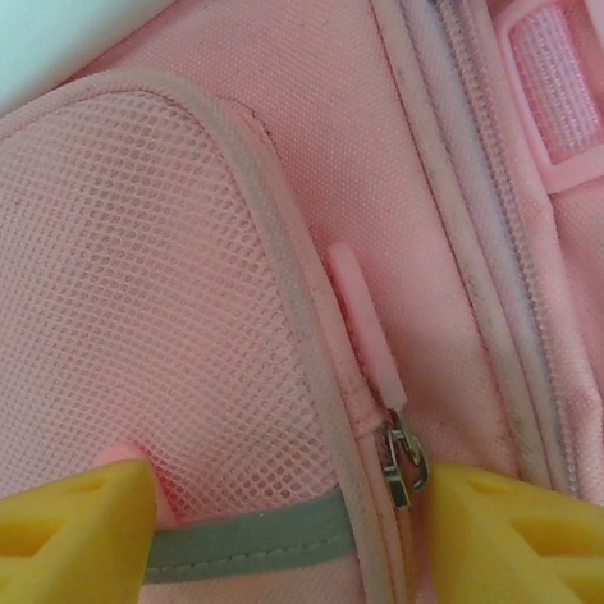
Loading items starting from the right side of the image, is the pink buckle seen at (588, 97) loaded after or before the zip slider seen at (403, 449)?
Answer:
before
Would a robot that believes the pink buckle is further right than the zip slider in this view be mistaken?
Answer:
no
